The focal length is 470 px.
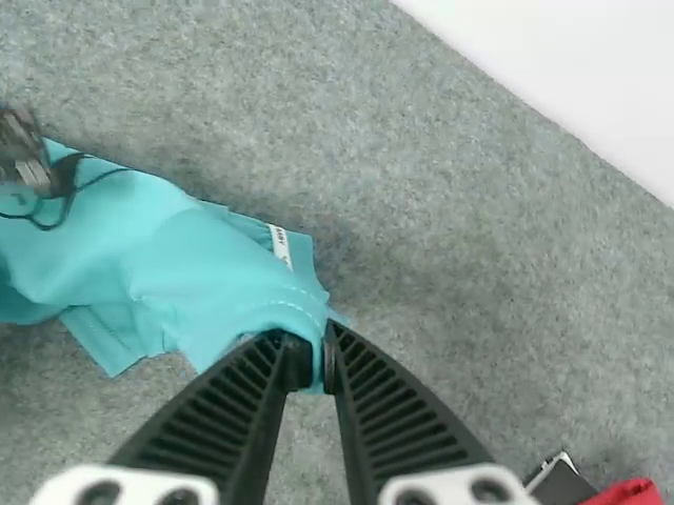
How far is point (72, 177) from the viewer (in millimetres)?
225

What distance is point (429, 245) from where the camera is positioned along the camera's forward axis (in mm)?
342

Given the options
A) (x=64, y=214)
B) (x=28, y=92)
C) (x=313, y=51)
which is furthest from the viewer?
(x=313, y=51)

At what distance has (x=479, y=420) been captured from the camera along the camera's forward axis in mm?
331

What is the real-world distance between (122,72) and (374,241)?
19.8 centimetres

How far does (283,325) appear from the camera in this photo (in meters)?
0.132

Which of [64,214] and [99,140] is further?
[99,140]

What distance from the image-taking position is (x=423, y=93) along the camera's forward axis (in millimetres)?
360

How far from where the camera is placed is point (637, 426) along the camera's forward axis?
0.363 m

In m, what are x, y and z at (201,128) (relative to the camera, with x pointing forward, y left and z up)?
(0.314, 0.096, 0.082)

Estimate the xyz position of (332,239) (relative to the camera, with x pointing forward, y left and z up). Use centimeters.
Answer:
(32.4, 1.0, 0.9)

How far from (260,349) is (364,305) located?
20.6 cm

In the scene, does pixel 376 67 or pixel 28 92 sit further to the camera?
pixel 376 67

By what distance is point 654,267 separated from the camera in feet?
1.279

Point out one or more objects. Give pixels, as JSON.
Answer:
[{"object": "teal shirt", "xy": [158, 274]}]

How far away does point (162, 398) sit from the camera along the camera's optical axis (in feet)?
0.928

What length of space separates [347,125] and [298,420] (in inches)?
8.01

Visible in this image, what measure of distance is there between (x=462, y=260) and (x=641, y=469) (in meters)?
0.211
